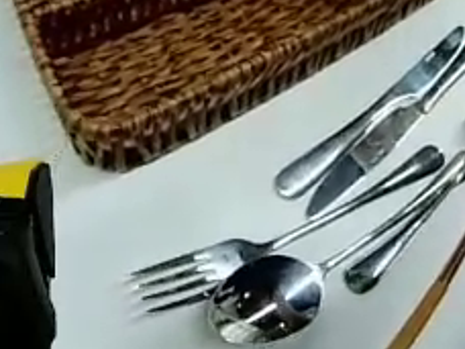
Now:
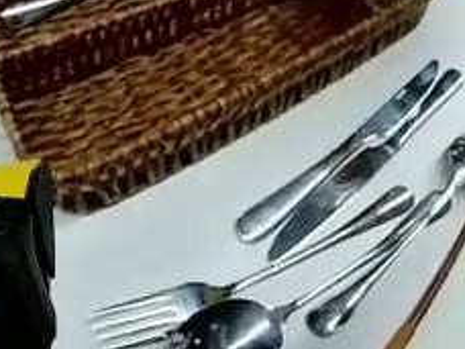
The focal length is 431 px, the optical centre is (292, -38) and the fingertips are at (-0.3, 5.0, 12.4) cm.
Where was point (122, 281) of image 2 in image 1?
[162, 240]
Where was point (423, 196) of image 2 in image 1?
[452, 156]
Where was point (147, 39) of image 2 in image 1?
out of view
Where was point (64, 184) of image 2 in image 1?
[109, 138]
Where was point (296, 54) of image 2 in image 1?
[332, 14]
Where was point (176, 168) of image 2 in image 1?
[216, 124]
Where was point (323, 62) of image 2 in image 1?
[359, 21]
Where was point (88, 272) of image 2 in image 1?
[129, 231]
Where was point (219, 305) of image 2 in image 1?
[259, 261]
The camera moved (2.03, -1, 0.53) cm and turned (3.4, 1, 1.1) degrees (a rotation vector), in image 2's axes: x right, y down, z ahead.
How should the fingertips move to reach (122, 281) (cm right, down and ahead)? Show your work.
Same point in image 1: (162, 240)
Lens distortion: too large to triangulate
Estimated depth ≈ 16.0 cm
Right of the camera ≈ -8.6 cm
Down from the camera ≈ 16.1 cm
Offset = (right, down, depth) − fingertips = (-8.6, 16.1, 16.0) − (-0.3, 5.0, 12.4) = (-8.3, 11.1, 3.6) cm
Is that point where the fingertips would close? no
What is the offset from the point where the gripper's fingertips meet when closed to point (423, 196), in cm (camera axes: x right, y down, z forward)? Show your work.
Same point in image 1: (452, 156)
Lens distortion: too large to triangulate
Estimated depth ≈ 24.4 cm
Right of the camera ≈ 8.6 cm
Down from the camera ≈ 15.4 cm
Offset = (right, down, depth) − fingertips = (8.6, 15.4, 24.4) − (-0.3, 5.0, 12.4) = (8.9, 10.4, 12.0) cm
Is that point where the fingertips would close? no
